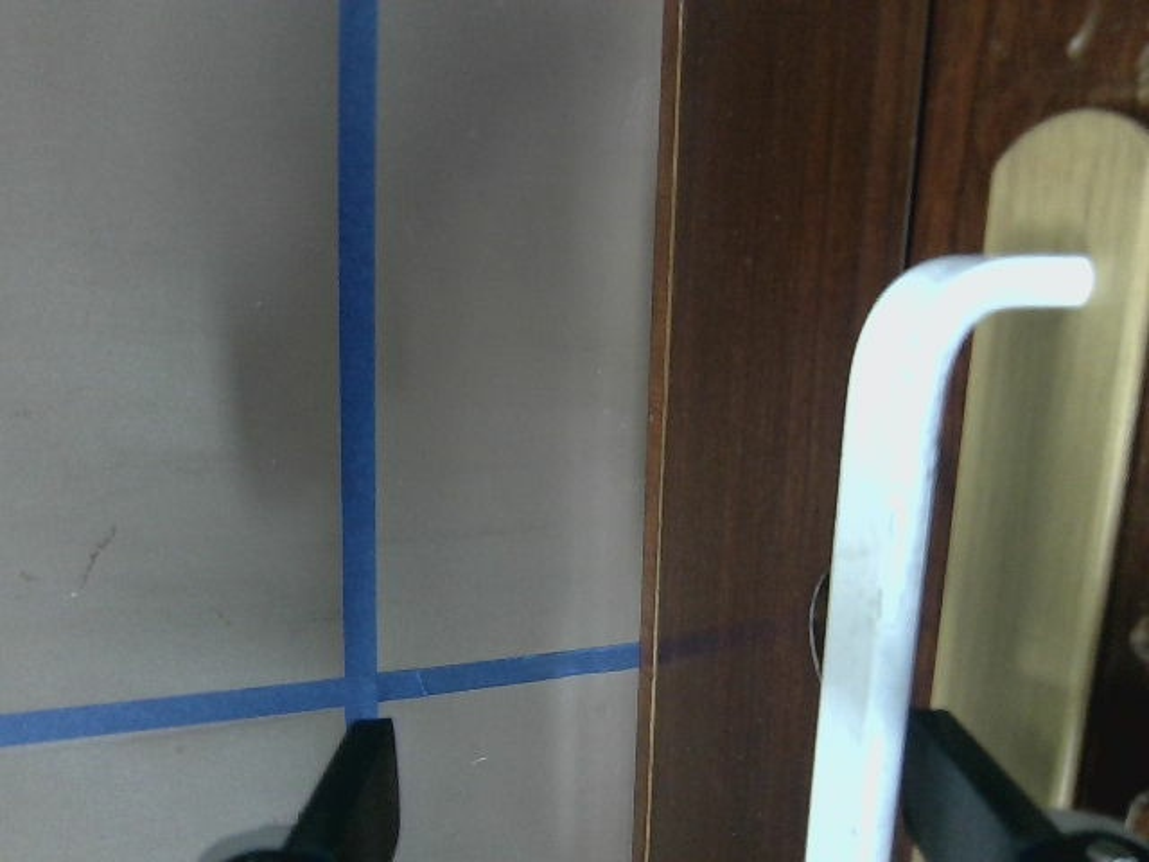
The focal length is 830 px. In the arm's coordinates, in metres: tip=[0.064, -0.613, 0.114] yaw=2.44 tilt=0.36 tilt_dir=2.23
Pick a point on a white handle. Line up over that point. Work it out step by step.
White handle: at (916, 331)
Going straight down, the gripper lands at: (493, 551)
Error right in the image ≈ 0.021 m
Error up in the image ≈ 0.078 m
Image right, in the arm's axes = (cos(yaw), sin(yaw)) = (cos(2.44), sin(2.44)) = (-0.764, 0.645)
Image up, in the arm's axes = (-sin(yaw), cos(yaw)) = (-0.645, -0.764)
Move = error right × image right + error up × image up = 0.021 × (-0.764, 0.645) + 0.078 × (-0.645, -0.764) = (-0.066, -0.046) m
Target = tip + move = (0.064, -0.613) + (-0.066, -0.046) = (-0.002, -0.659) m
Distance to move = √((-0.066)² + (-0.046)²) = 0.080 m
Lined up to begin with (within 0.02 m)? 0.080 ≥ 0.02, so no
